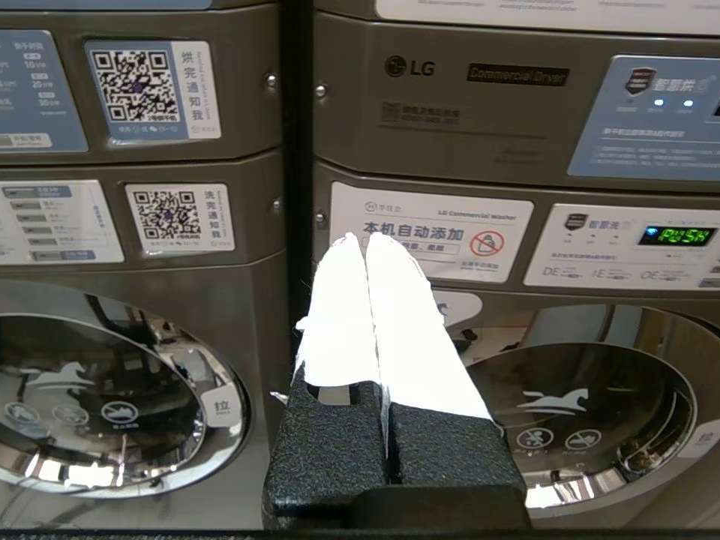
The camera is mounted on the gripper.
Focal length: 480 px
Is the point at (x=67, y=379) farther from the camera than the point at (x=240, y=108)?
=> yes
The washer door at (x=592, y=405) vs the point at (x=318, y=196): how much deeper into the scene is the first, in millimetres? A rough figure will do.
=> 211 millimetres more distance.
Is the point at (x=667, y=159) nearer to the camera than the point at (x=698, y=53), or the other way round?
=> The closer one is the point at (x=698, y=53).
